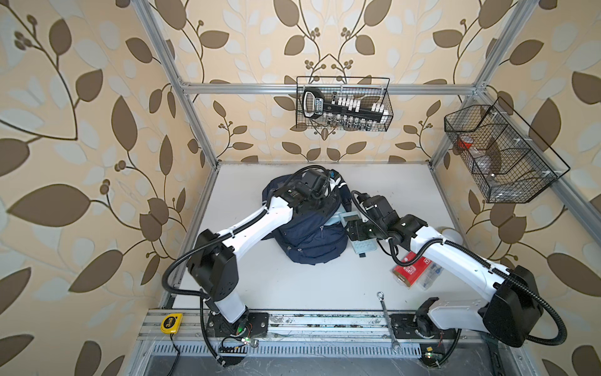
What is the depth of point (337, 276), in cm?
85.9
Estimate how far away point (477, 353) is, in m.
0.703
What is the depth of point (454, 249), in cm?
49.2
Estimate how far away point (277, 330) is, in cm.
74.7
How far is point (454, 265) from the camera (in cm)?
47.5
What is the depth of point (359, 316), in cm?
78.1
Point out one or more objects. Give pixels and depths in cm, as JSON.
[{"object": "clear plastic box", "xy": [429, 277], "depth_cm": 84.4}]
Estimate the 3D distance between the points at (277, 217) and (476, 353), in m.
0.749
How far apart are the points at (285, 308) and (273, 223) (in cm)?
42.1
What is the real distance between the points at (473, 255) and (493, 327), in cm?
13.6
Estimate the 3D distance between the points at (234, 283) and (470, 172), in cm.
79.4
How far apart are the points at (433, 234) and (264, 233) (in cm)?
39.3
